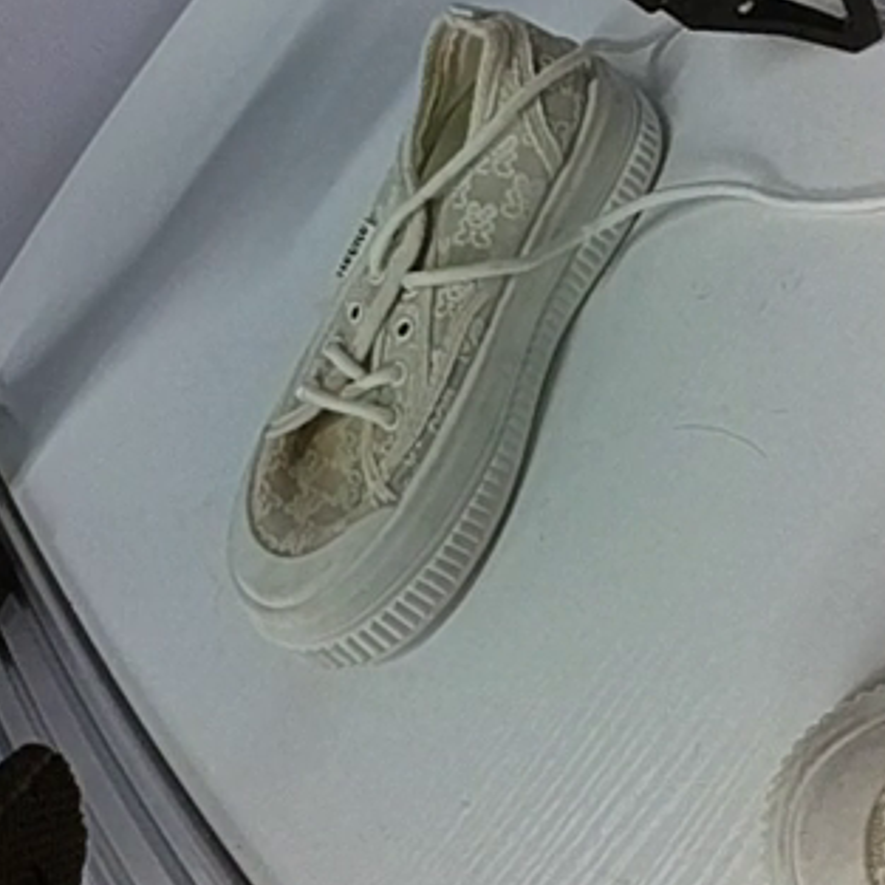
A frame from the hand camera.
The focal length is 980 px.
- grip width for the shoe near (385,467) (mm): 82
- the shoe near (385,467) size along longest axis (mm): 231
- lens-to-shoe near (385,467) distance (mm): 312
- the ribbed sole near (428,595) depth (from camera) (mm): 322
